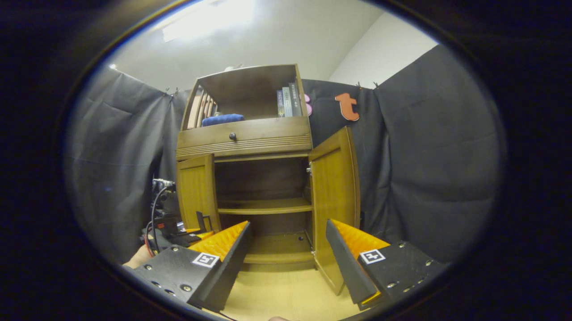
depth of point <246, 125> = 20.5 inches.
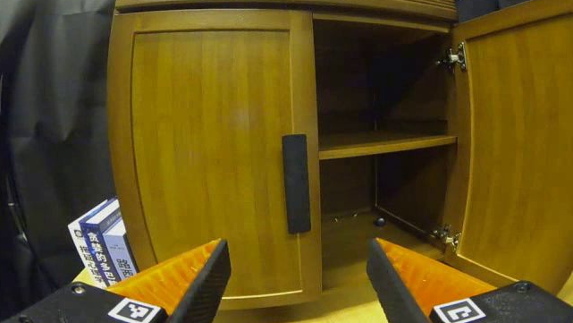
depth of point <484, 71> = 13.3 inches.
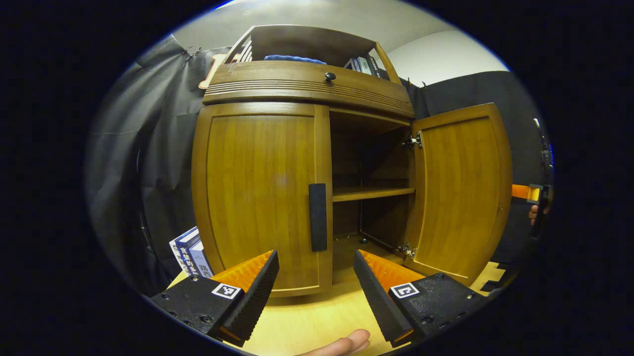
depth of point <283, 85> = 10.6 inches.
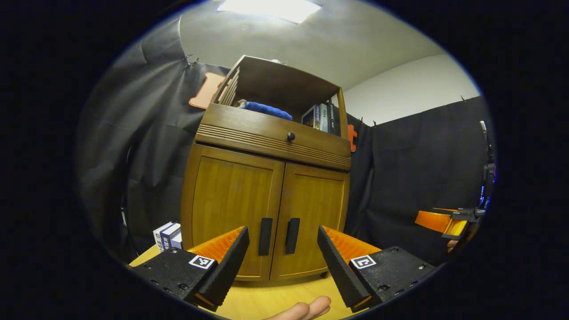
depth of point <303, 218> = 16.0 inches.
